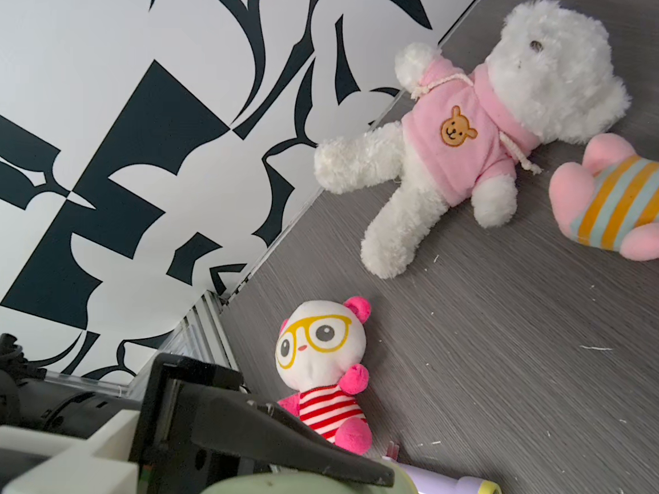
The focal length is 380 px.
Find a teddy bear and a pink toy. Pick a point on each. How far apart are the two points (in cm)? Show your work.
Teddy bear: at (545, 92), depth ≈ 36.9 cm
Pink toy: at (621, 196), depth ≈ 31.6 cm
Gap in the image plane ≈ 11.1 cm
Depth gap = 36.9 - 31.6 = 5.3 cm
Total distance = √(gap in the image plane² + depth gap²) = √(11.1² + 5.3²) = 12.3 cm
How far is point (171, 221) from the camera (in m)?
0.64
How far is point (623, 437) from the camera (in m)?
0.32
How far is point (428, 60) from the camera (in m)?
0.43
